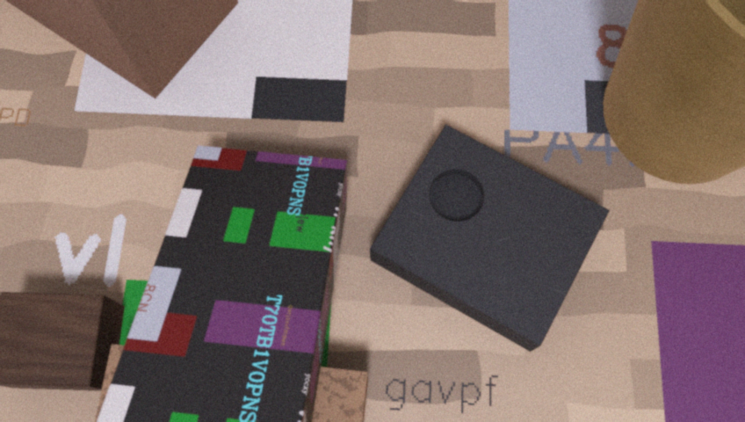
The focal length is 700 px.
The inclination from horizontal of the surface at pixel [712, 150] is 83 degrees.
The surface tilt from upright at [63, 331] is 90 degrees.
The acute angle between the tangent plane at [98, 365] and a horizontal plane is 90 degrees.
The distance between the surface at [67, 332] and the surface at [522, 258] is 16 centimetres.
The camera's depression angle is 72 degrees.
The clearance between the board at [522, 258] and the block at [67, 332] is 9 centimetres.
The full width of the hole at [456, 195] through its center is 2 centimetres.
